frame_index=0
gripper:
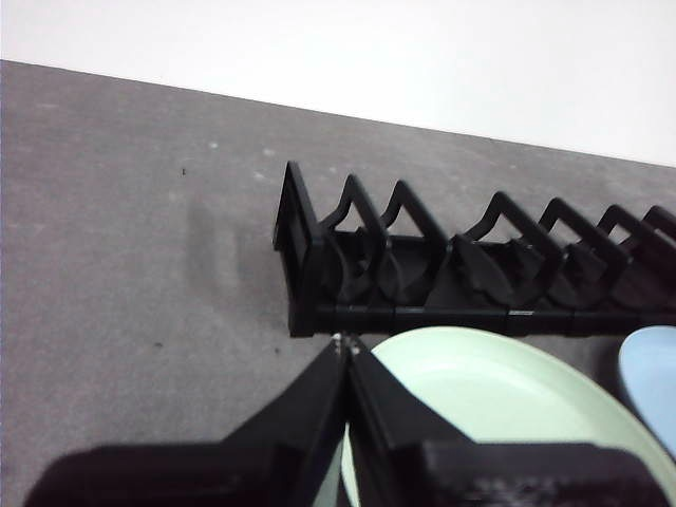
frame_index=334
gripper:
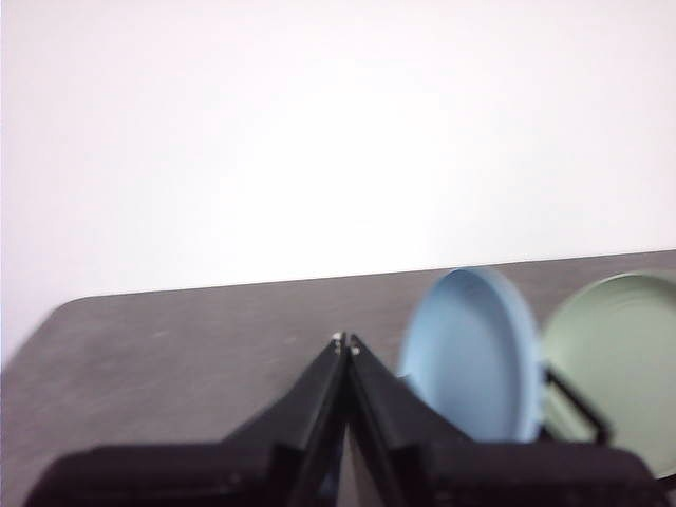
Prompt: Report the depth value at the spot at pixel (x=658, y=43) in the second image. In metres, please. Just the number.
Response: 0.773

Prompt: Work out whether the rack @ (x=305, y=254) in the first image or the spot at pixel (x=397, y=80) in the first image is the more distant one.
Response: spot at pixel (x=397, y=80) in the first image

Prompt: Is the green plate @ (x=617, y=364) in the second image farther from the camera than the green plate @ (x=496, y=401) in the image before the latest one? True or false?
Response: true

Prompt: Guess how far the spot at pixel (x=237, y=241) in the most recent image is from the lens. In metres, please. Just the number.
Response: 0.779

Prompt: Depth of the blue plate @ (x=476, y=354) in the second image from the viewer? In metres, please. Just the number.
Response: 0.411

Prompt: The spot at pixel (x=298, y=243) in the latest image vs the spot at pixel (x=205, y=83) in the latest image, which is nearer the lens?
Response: spot at pixel (x=205, y=83) in the latest image

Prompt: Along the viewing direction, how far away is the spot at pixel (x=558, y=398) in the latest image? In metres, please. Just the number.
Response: 0.448

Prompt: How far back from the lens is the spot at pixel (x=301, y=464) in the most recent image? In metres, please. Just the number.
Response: 0.072

